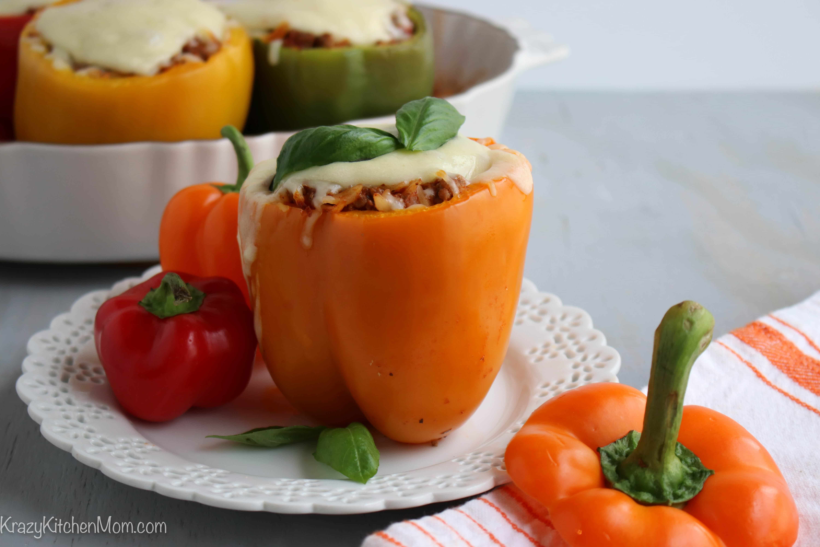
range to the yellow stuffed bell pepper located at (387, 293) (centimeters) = 36.7
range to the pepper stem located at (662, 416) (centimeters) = 33.4
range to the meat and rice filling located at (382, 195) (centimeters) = 36.1
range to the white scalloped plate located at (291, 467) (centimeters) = 37.1
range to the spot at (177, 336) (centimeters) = 39.5
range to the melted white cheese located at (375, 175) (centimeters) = 36.5
